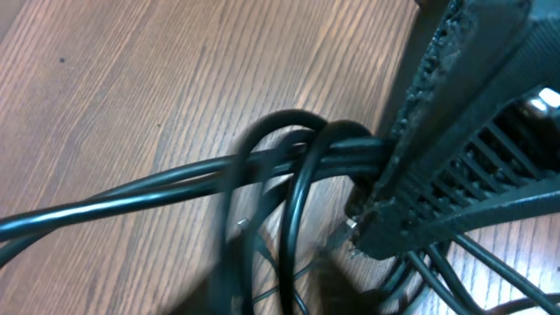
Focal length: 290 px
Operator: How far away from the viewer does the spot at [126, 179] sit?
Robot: It's about 293 millimetres away.
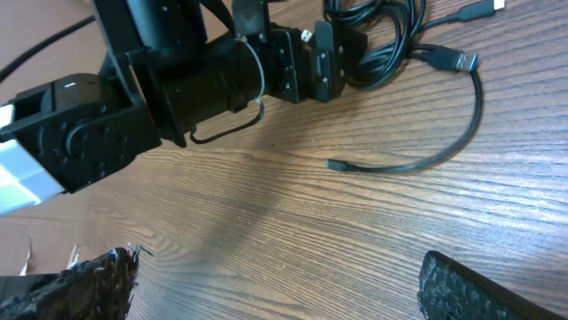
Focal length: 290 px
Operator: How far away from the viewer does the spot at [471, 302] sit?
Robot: It's about 70 millimetres away.
